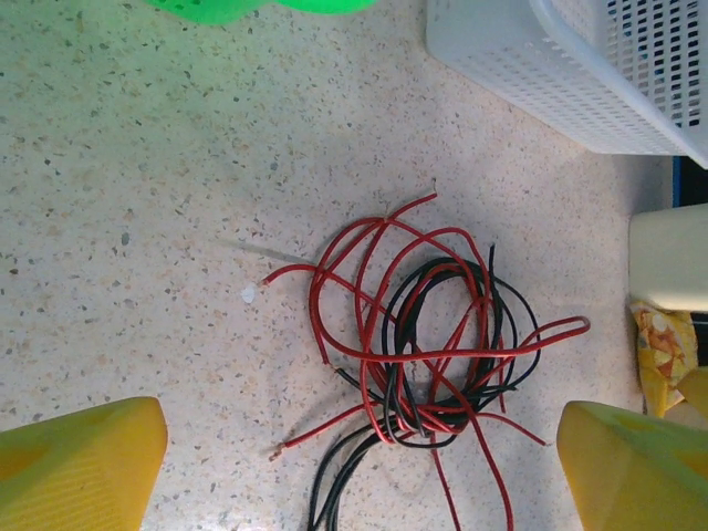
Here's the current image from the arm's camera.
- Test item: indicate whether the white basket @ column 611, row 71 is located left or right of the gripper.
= right
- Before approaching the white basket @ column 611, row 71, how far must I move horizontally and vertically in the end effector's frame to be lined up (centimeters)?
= 14.9 right and 6.0 up
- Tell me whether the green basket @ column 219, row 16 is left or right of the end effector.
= left
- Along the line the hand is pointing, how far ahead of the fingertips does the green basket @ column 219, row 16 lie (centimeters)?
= 16.0
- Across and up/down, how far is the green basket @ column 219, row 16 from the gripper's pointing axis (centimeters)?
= 6.7 left and 8.6 up
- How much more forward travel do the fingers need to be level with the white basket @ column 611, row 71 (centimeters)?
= 21.5
